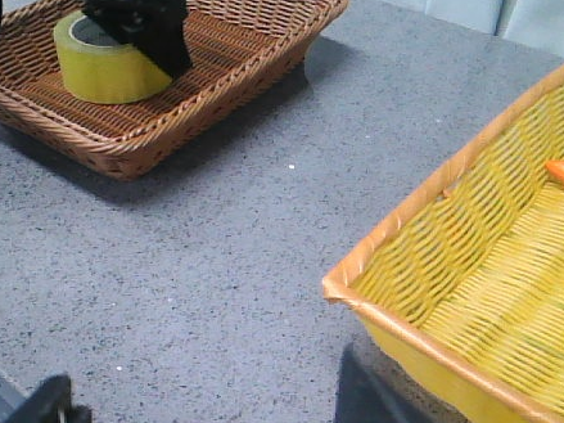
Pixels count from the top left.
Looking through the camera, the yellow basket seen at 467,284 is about 42 cm away.
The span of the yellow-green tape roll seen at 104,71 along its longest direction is 9 cm.
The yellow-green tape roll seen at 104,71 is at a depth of 56 cm.
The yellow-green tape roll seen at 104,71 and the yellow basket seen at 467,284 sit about 35 cm from each other.
